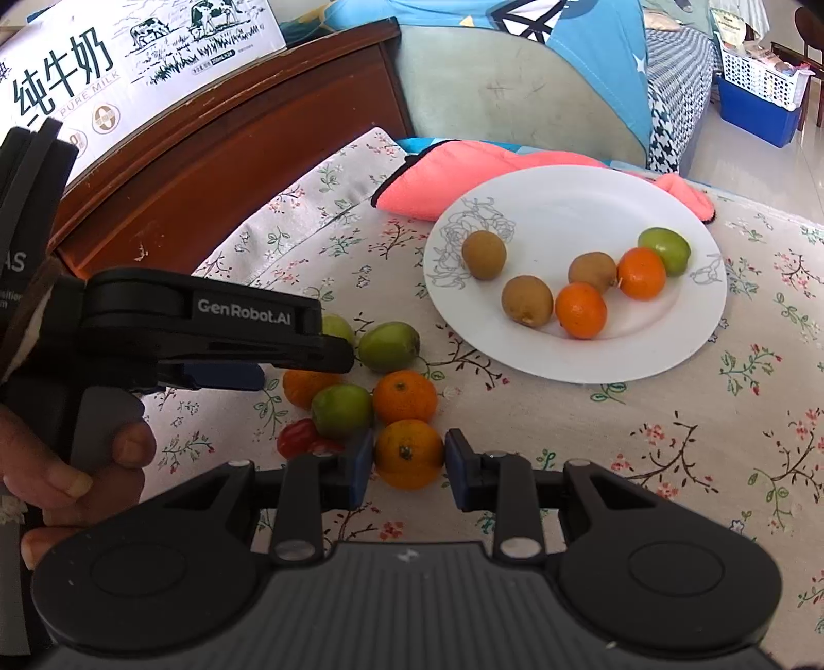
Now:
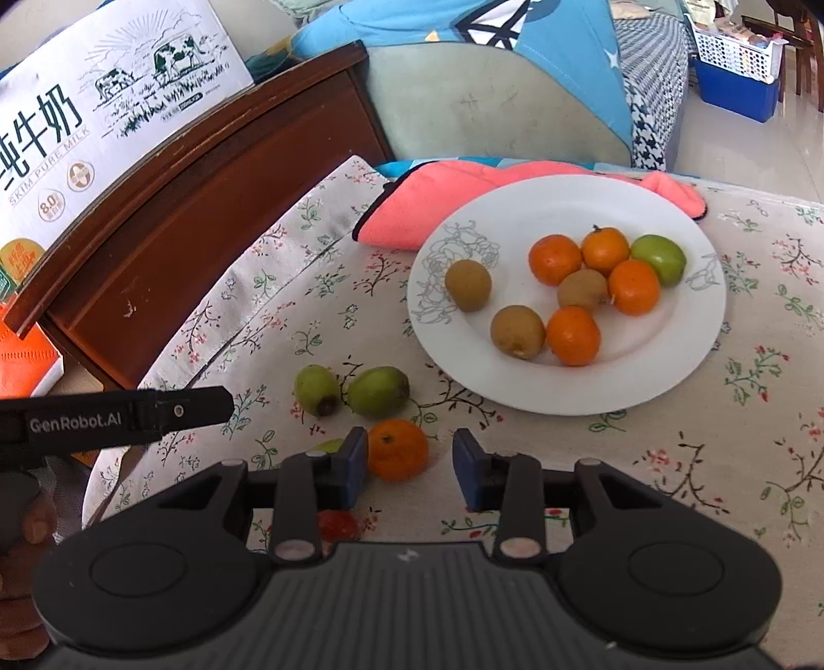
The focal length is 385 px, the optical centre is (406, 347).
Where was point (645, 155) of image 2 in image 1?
[660, 160]
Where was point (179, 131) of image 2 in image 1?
[210, 83]
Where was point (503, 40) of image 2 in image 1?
[536, 34]
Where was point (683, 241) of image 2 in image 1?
[690, 238]
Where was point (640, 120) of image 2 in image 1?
[659, 126]
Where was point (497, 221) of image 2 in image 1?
[515, 201]
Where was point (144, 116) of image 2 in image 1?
[176, 67]
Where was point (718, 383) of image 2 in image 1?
[713, 372]
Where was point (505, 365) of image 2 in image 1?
[514, 331]
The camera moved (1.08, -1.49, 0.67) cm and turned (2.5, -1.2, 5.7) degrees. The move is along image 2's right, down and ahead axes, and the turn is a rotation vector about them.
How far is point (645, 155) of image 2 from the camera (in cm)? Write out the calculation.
In image 1: (660, 160)
Lens distortion: too large to triangulate
Depth by eye: about 37.5 cm
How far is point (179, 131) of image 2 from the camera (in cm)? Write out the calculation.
In image 1: (210, 83)
Lens distortion: too large to triangulate
Depth by eye: about 30.7 cm
